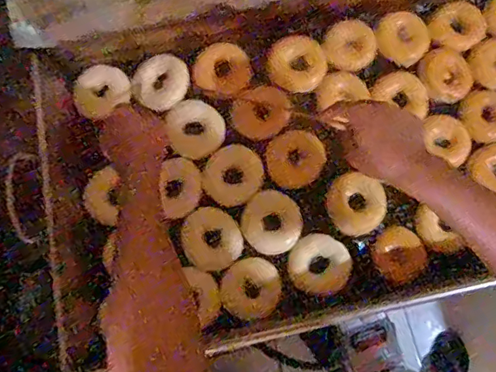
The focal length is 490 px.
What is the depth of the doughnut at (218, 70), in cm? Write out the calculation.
Opposite edges: (192, 70), (251, 70)
Physical size ≈ 10.1 cm
Size in the image = 251 − 192 = 59 px
Distance = focal length × physical size / size in the image = 490 × 10.1 / 59 = 83.9 cm
